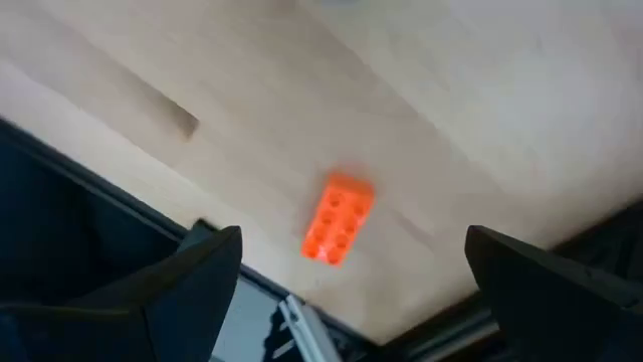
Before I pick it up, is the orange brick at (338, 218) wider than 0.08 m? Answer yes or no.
No
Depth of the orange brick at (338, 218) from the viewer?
21.5 cm
